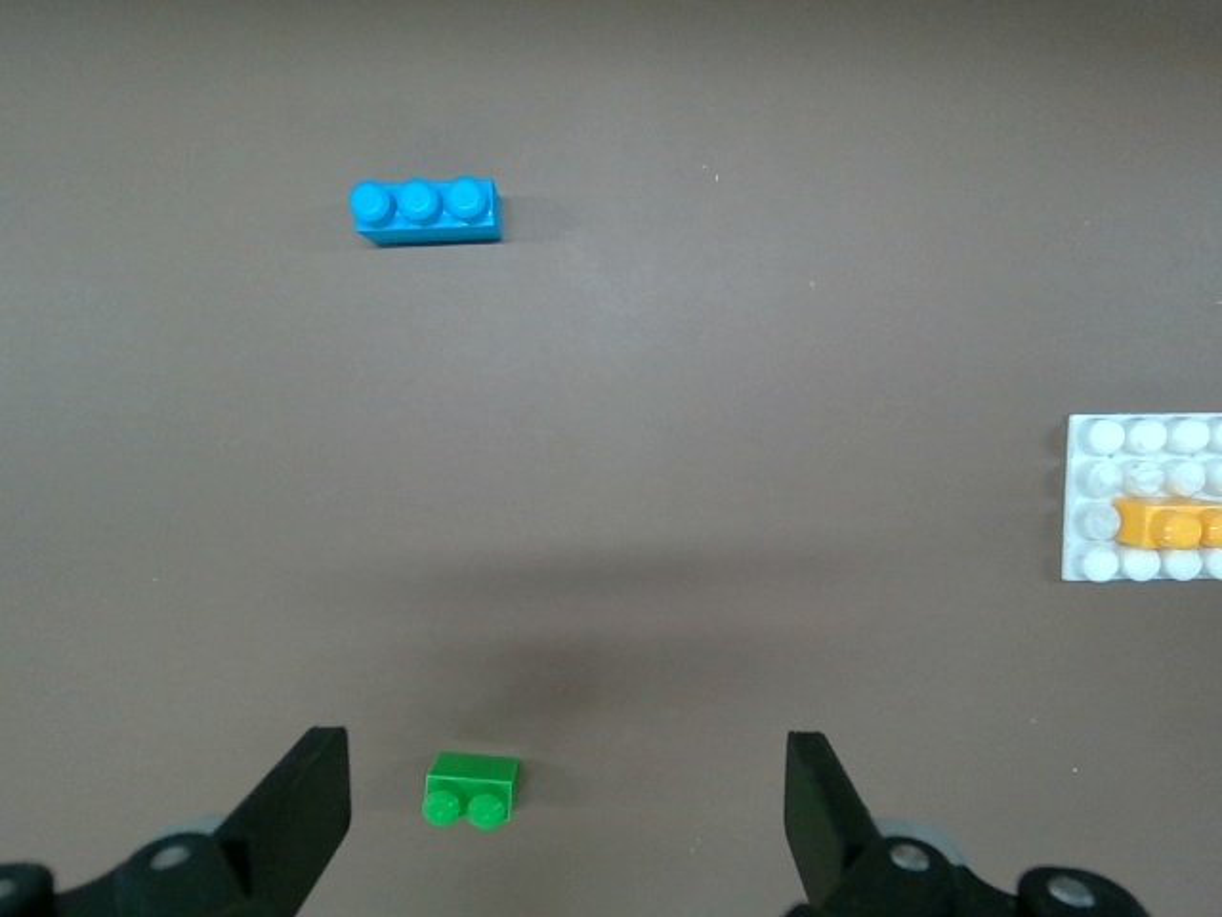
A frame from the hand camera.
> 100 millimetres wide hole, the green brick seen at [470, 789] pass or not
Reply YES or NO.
YES
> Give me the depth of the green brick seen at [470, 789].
Roughly 525 millimetres.
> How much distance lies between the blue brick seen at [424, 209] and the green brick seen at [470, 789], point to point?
Approximately 401 millimetres.
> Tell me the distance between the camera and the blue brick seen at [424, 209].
Somewhere near 482 millimetres.
